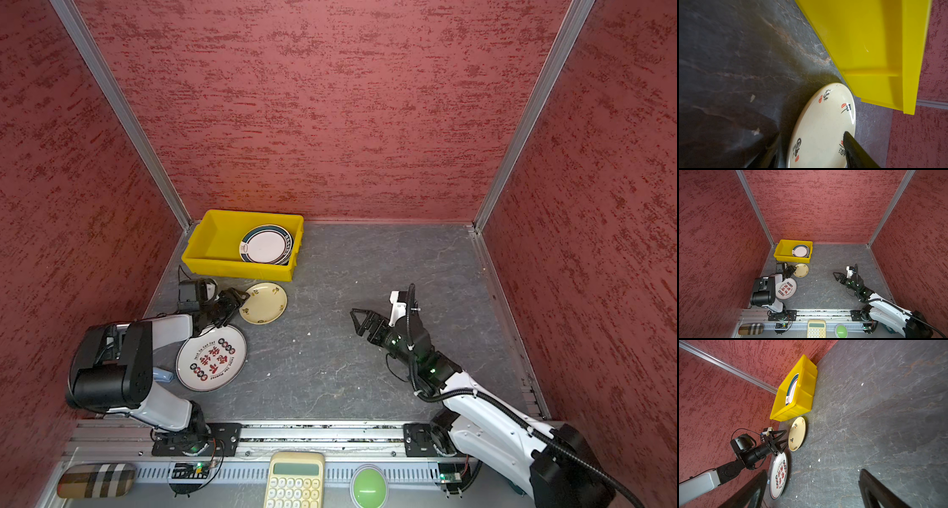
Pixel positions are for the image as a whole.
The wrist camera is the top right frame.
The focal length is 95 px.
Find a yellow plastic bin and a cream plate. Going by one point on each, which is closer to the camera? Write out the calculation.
Yellow plastic bin: pixel (868, 43), depth ≈ 9.9 cm
Cream plate: pixel (821, 123), depth ≈ 14.2 cm
Compare the depths: 9.9 < 14.2
Answer: yellow plastic bin
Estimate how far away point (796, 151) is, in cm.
10.9
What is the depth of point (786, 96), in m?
0.105
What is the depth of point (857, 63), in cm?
13.1
